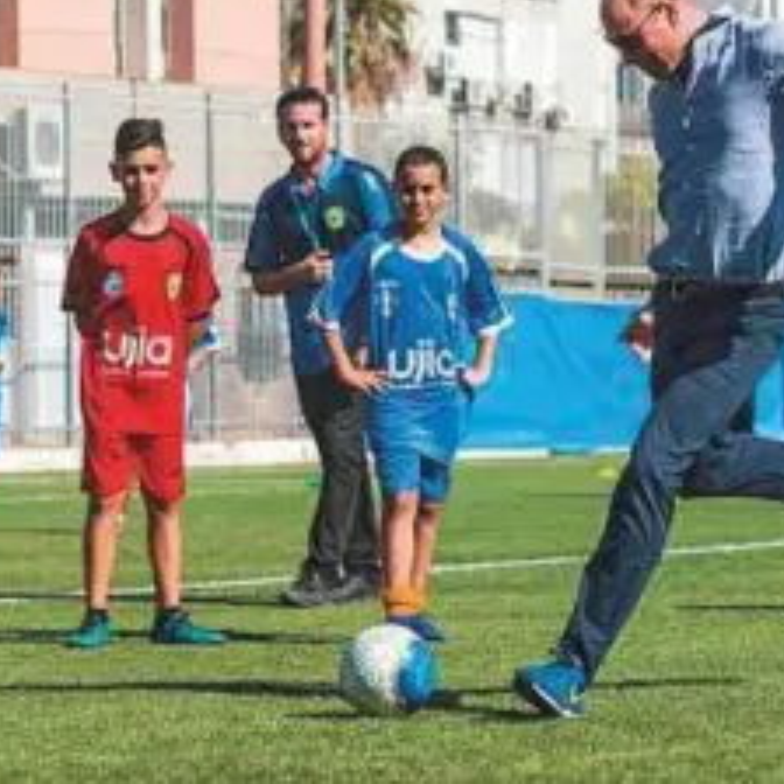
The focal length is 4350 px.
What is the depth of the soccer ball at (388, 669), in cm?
1232.0
